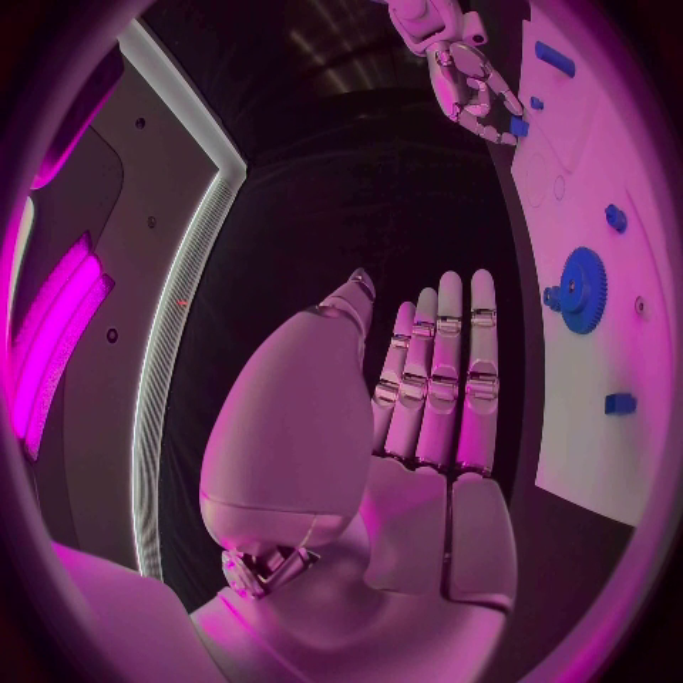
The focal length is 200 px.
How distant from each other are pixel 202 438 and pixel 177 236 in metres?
1.08

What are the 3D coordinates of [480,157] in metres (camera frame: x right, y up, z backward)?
(0.654, 0.719, -0.629)

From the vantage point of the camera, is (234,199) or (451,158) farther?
(234,199)

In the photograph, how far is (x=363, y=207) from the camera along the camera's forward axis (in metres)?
0.75

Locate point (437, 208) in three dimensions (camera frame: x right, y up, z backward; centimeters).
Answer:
(36.9, 42.9, -64.9)

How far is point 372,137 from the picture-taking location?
0.84 m

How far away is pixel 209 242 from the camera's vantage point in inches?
44.18

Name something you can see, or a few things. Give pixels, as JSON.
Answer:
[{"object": "gear", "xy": [581, 289]}]

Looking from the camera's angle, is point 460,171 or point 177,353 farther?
point 177,353

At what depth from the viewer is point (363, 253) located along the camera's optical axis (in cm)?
70.6

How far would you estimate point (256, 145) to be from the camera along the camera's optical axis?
1.10 m

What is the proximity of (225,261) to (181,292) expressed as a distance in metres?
0.38

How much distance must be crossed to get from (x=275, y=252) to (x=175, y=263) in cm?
79.5

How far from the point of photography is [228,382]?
2.619 feet

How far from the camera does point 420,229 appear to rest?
25.74 inches

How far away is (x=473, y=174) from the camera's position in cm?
62.6

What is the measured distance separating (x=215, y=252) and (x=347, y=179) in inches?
36.21

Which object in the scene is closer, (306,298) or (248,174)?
(306,298)
